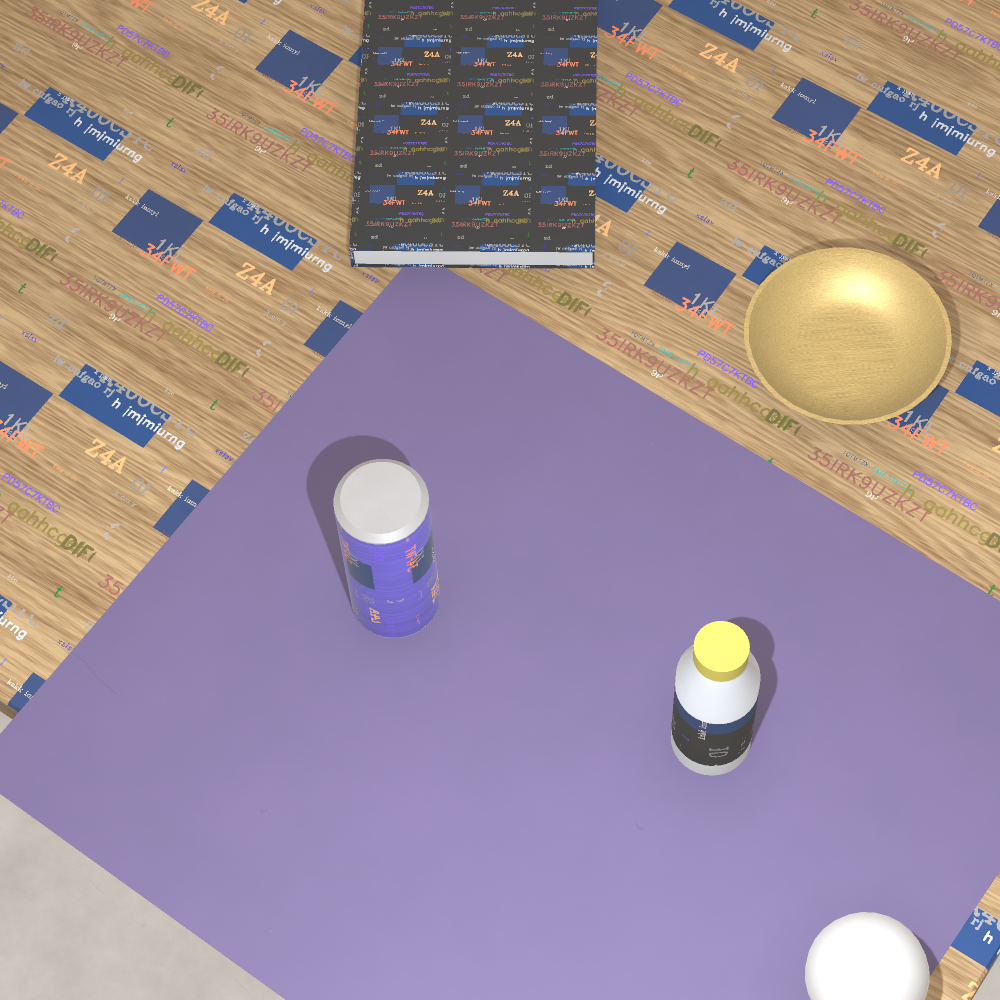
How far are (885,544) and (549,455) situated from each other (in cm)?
21.2

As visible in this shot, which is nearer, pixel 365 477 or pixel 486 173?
pixel 365 477

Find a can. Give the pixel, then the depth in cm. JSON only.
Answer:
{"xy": [388, 547], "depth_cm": 140.9}

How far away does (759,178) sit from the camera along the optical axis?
65.53 inches

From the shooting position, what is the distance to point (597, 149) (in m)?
1.679

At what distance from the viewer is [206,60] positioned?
1721 millimetres

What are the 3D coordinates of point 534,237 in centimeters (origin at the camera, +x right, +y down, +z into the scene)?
(2.2, -16.7, 162.4)

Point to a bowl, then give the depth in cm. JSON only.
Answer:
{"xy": [847, 336], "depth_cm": 160.3}

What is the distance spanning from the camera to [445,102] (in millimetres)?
1675

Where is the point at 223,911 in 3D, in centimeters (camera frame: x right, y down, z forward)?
(-15.6, 23.3, 144.5)

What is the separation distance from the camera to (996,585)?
1.526m

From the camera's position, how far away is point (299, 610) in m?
1.530

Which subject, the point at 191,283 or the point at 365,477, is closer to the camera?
the point at 365,477

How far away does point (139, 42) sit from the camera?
1729mm

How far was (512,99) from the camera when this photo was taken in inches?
65.92

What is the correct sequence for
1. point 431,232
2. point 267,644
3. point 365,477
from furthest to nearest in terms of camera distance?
point 431,232 → point 267,644 → point 365,477

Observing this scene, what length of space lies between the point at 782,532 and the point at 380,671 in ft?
0.843

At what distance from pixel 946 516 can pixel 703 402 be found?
16.5 cm

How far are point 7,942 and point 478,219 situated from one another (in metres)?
0.882
